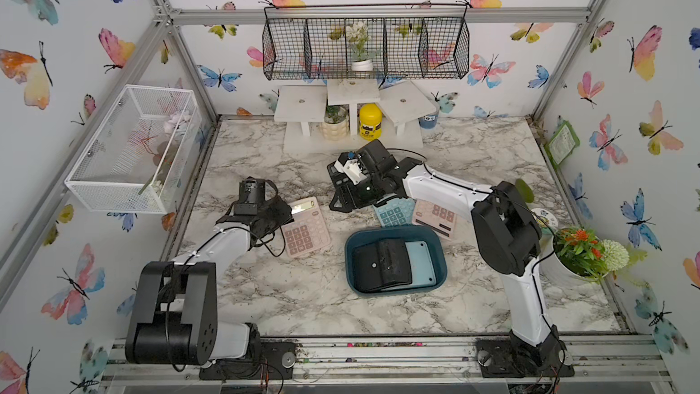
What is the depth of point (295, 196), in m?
1.028
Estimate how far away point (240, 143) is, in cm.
116.4
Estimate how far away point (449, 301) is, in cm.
83.9
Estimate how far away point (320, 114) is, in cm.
102.5
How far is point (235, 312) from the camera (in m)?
0.824
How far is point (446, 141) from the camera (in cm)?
116.8
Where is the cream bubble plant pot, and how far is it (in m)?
(335, 126), 1.098 m
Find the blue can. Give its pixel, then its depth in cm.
(429, 121), 116.9 cm
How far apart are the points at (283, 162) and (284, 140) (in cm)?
8.7
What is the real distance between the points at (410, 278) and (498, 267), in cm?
31.3
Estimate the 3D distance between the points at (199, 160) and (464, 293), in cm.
93.3
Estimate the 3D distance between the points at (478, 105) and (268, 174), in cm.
76.4
